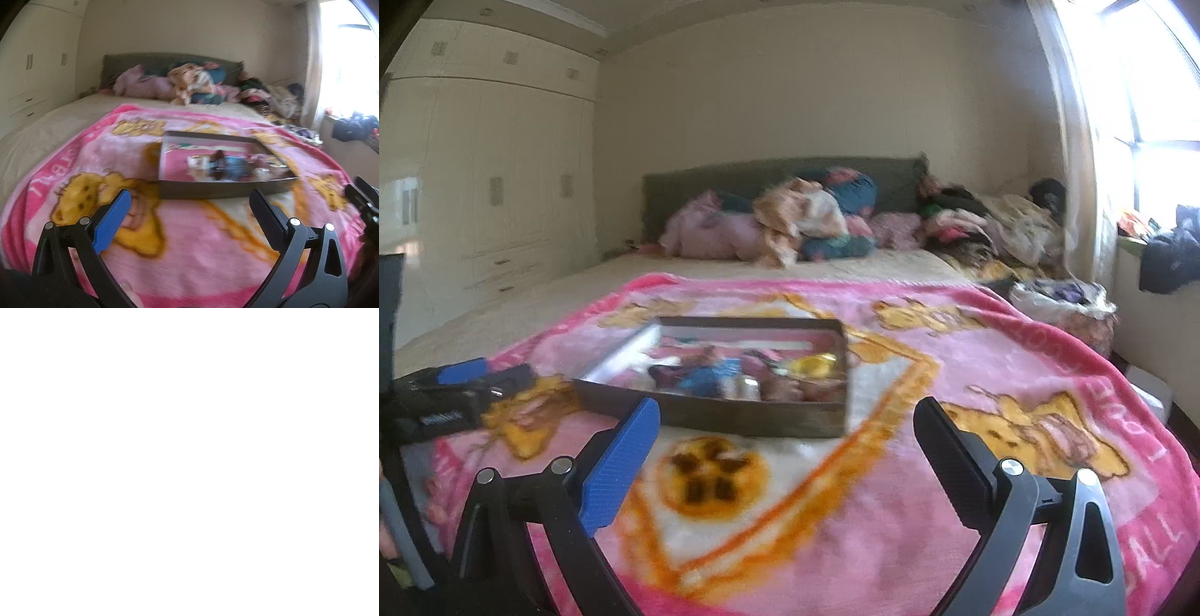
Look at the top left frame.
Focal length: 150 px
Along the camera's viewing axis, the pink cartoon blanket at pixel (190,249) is 0.158 m out.
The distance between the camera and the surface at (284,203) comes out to 0.239 m.
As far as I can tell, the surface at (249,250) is 0.158 m from the camera.
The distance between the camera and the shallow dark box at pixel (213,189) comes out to 0.234 m.
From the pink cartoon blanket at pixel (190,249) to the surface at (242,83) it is 2.085 m.
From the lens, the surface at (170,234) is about 0.175 m away.
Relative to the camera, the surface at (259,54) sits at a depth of 1.877 m.
